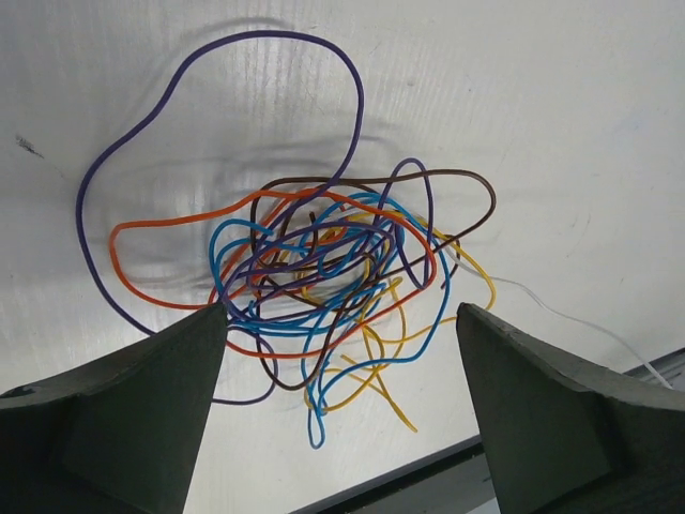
Input: Check if point x=393, y=126 is closer to camera than point x=577, y=223. Answer yes or no.
Output: Yes.
Input: Check if point x=331, y=85 is closer to camera than point x=546, y=99. Answer yes or no.
Output: Yes.
Input: Check if point x=221, y=439 is closer to camera than point x=258, y=163. Answer yes or no.
Output: No.
Input: Please report the distance between the lens and point x=641, y=394.
Output: Around 68 millimetres.
Input: What is the true 3D distance from point x=331, y=85 to point x=393, y=126?
Output: Around 34 millimetres.
